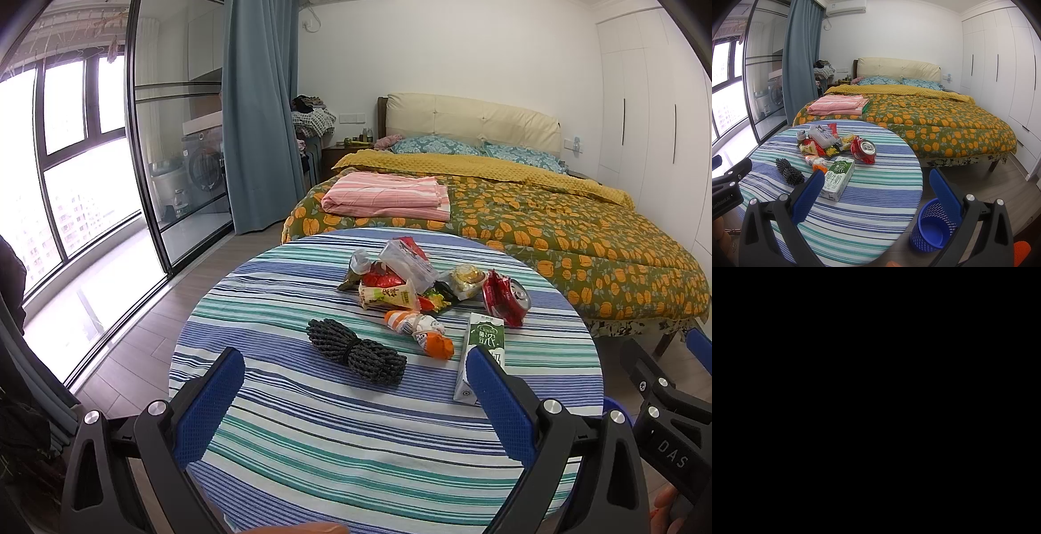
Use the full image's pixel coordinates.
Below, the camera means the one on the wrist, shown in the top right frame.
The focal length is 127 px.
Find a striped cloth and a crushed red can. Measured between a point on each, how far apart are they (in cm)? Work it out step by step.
Striped cloth: at (868, 205), depth ~ 24.9 cm
Crushed red can: at (865, 151), depth ~ 34.8 cm
Offset across the image ~ 11.2 cm
Depth offset = 34.8 - 24.9 = 9.9 cm
Distance = sqrt(offset across the image**2 + depth offset**2) = sqrt(11.2**2 + 9.9**2) = 14.9 cm
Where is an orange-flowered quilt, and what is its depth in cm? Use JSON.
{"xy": [928, 123], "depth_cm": 66.6}
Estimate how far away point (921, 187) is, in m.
0.297
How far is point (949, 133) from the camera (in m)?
0.634
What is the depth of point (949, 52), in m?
1.948
